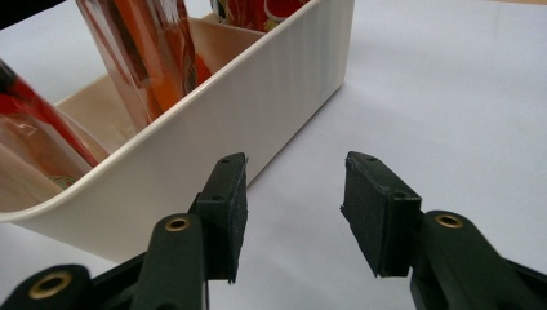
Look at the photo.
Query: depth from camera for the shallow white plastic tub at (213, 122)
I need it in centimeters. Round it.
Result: Approximately 13 centimeters
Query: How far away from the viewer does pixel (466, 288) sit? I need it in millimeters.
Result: Approximately 47 millimeters
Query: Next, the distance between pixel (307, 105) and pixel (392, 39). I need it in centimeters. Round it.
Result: Approximately 15 centimeters
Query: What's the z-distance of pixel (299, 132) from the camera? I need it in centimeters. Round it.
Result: Approximately 21 centimeters
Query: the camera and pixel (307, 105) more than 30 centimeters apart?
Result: No
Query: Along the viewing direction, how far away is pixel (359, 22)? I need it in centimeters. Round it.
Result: Approximately 31 centimeters
